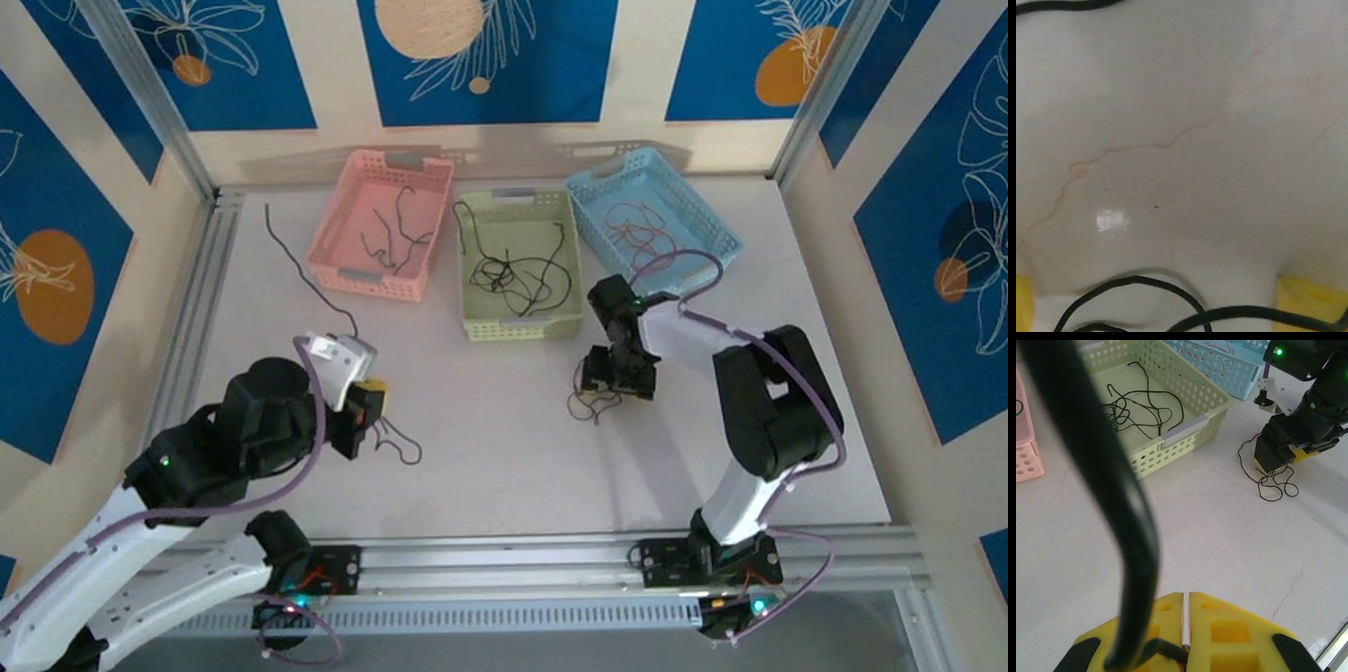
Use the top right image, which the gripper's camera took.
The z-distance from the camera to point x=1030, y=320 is 0.092 m.
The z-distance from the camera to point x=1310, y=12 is 0.067 m.
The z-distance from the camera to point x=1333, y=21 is 0.068 m.
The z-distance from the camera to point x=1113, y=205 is 0.082 m.
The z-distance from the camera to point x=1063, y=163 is 0.078 m.
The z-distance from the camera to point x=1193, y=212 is 0.084 m.
